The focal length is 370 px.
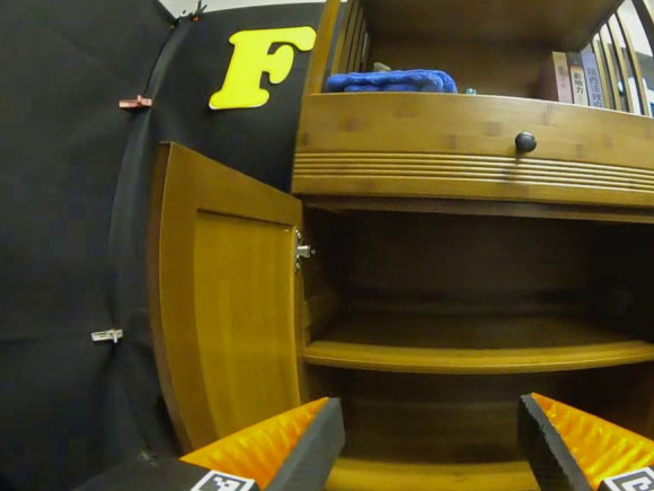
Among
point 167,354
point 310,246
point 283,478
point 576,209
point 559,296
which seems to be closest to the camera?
point 283,478

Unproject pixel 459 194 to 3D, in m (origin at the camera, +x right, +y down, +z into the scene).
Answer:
(0.150, -0.067, 0.389)

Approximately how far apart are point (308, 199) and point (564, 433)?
0.398 metres

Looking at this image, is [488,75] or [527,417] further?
[488,75]

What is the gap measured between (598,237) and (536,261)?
0.534 feet

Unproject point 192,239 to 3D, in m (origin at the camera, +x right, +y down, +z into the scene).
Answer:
(-0.082, -0.003, 0.206)

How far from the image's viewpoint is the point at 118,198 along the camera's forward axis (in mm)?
922

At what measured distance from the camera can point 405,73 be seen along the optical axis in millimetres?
460

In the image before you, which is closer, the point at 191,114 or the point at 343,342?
the point at 343,342

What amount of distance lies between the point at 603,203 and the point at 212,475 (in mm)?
470

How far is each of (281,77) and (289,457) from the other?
1035mm

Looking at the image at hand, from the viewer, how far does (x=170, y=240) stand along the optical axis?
7.24 inches

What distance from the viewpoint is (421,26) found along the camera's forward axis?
73.3cm

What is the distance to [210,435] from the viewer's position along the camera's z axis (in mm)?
206

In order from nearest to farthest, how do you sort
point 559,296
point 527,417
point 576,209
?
point 527,417, point 576,209, point 559,296

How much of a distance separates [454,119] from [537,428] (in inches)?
15.75

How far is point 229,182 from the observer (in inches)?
9.81

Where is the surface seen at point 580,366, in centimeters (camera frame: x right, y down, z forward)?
(30.2, 17.9, 34.4)

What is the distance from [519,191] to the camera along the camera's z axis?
371 mm

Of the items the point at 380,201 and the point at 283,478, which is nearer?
the point at 283,478

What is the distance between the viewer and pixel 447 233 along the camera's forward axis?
2.332ft

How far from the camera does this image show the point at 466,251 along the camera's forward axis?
70.1cm

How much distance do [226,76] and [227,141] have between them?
0.244 metres
